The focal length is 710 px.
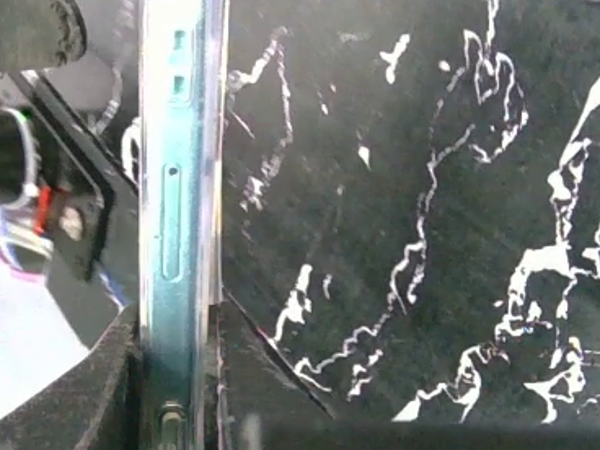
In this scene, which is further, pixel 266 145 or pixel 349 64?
pixel 266 145

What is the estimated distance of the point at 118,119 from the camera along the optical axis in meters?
0.379

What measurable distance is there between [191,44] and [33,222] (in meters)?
0.411

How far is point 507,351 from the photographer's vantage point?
0.724 feet

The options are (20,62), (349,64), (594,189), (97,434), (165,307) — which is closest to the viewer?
(97,434)

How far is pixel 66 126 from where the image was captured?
43.0cm

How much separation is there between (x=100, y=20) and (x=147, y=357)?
12.39 inches

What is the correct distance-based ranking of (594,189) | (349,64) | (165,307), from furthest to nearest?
(349,64) → (594,189) → (165,307)

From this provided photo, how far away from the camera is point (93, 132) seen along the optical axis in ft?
1.316

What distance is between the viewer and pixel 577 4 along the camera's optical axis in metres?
0.194

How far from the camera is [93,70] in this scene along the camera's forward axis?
0.392 meters

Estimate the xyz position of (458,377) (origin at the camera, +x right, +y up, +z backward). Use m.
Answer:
(0.050, -0.049, -0.235)

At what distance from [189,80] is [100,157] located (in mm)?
321

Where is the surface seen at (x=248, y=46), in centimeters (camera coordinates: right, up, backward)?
(-2.2, 7.3, -29.2)

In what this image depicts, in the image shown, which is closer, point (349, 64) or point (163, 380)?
point (163, 380)

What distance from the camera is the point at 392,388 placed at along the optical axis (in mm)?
256

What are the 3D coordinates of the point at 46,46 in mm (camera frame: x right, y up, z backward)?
(-57, 40, -152)

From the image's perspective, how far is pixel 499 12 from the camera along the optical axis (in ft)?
0.688

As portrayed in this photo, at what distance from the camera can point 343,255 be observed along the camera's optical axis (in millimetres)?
266

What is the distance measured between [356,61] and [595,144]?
88mm

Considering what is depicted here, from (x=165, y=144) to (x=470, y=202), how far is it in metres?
0.142

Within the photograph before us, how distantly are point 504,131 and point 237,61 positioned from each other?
0.416 feet

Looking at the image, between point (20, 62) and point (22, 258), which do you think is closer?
point (20, 62)
